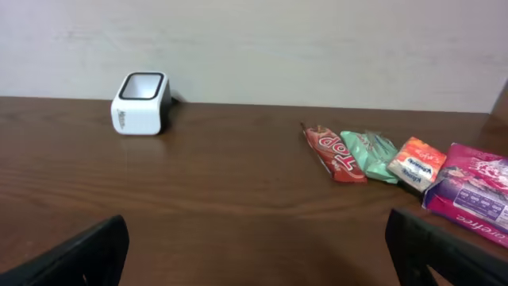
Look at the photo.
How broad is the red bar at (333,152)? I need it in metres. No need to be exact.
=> My estimate is 0.05 m.
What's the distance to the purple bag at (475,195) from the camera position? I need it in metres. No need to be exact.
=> I'd estimate 0.29 m.
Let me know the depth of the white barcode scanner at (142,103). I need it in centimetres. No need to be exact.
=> About 46 cm.
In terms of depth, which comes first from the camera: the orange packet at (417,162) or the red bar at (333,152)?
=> The orange packet.
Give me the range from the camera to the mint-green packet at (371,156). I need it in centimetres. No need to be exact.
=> Somewhere near 39 cm.
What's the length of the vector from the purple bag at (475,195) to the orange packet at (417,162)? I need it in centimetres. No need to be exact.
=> About 7 cm, straight-line.
